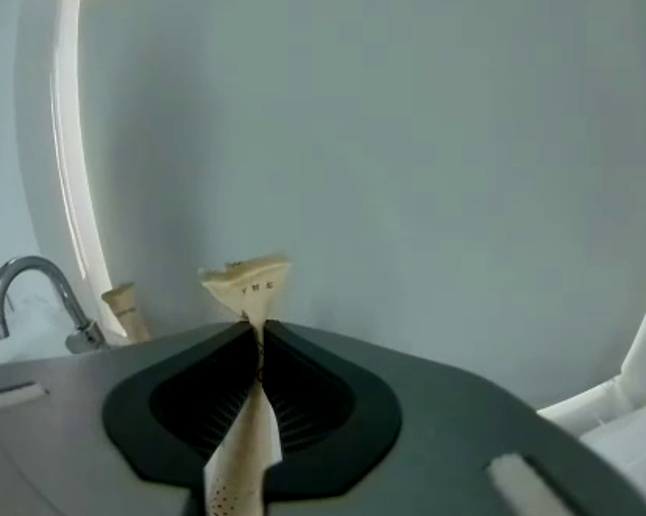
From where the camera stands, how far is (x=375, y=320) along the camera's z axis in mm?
421

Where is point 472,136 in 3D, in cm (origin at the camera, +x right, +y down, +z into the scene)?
(21.7, -15.6, 28.9)

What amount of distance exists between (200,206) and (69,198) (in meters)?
0.403

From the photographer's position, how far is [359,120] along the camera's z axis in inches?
11.57

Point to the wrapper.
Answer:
(250, 286)

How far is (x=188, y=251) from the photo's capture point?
1.351 ft

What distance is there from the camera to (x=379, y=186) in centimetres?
32.9

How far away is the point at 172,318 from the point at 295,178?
44.9 centimetres

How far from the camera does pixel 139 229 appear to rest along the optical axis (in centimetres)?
40.8

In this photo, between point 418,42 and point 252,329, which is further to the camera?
point 418,42

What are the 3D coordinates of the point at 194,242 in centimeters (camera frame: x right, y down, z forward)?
(-24.1, -2.3, 40.1)

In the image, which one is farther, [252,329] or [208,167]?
[208,167]

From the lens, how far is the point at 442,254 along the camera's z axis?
362mm

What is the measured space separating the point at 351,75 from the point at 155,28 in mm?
383

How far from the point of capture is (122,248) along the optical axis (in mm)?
438

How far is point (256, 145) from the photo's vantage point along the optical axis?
319mm

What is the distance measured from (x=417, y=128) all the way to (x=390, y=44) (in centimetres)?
12.3

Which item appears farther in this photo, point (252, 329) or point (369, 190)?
point (369, 190)
